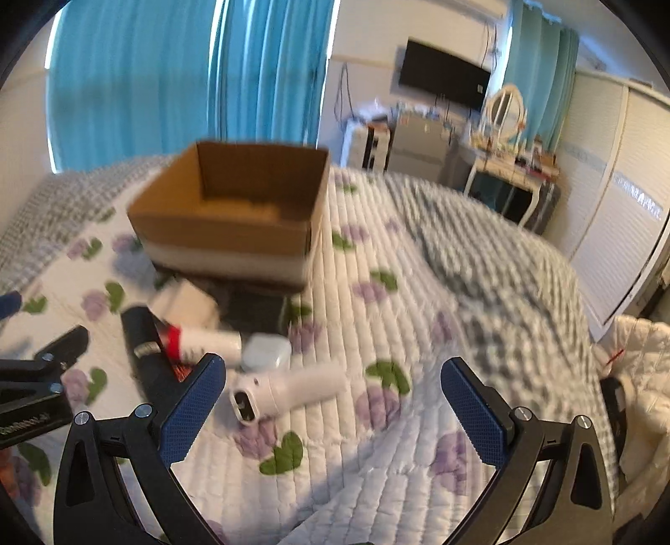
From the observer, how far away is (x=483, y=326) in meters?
0.225

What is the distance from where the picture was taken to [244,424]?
0.654 feet

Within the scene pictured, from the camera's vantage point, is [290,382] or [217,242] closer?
[290,382]

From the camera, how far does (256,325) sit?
258 mm

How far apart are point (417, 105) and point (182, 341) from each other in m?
2.201

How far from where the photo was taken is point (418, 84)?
1492 mm

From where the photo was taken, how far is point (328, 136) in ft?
6.246

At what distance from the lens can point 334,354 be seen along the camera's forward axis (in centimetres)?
25.5

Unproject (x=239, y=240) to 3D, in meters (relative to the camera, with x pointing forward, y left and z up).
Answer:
(0.237, 0.092, 0.039)

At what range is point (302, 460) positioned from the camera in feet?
0.605

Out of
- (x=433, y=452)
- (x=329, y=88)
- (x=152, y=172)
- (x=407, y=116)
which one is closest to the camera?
(x=433, y=452)

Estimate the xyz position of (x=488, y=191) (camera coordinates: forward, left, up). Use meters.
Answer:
(1.950, -1.393, 0.812)

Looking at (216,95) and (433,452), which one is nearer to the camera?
(433,452)

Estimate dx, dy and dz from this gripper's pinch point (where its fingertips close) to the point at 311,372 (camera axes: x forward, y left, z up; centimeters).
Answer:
(8.1, 2.1, -4.1)

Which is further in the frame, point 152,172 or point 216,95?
point 216,95

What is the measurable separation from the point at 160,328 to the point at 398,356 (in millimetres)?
269

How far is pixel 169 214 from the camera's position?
213 millimetres

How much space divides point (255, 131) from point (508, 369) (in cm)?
235.0

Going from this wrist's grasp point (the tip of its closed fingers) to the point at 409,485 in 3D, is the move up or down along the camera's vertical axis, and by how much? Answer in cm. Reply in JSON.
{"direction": "down", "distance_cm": 9.4}

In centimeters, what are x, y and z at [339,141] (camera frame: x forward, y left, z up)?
(191.9, -3.9, 115.8)

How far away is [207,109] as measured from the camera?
62.42 inches

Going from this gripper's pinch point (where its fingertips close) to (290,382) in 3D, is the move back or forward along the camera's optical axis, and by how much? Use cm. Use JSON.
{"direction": "forward", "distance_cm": 7.3}

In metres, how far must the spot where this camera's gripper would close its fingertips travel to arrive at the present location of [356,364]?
0.127

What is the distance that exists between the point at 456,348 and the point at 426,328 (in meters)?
0.043

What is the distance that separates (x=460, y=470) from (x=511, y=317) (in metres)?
0.187

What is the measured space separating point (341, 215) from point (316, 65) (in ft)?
6.486

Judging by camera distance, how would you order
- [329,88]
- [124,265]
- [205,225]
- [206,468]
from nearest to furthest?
[206,468], [205,225], [124,265], [329,88]
